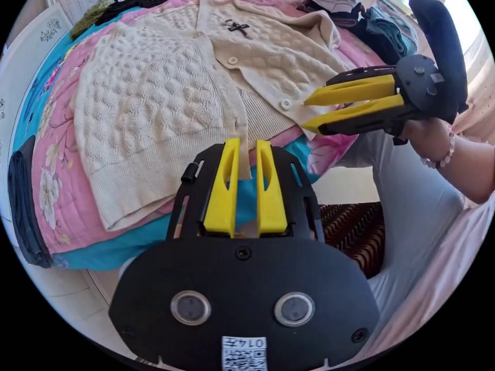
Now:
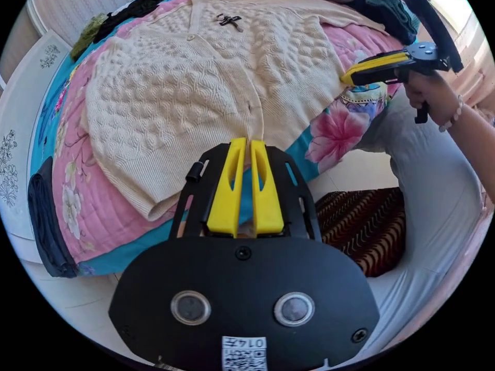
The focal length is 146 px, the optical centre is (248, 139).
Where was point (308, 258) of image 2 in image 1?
on the gripper
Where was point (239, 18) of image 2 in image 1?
[248, 26]
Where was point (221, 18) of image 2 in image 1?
[229, 23]
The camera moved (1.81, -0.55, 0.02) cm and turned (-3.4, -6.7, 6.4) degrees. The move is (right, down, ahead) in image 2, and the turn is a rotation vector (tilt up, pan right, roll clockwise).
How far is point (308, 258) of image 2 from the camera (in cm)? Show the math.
Match in image 1: it moves with the camera, so can't triangulate
Depth ≈ 4.2 cm
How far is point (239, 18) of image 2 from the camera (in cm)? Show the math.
Match in image 1: (248, 26)
Lens distortion: too large to triangulate
Depth ≈ 27.7 cm
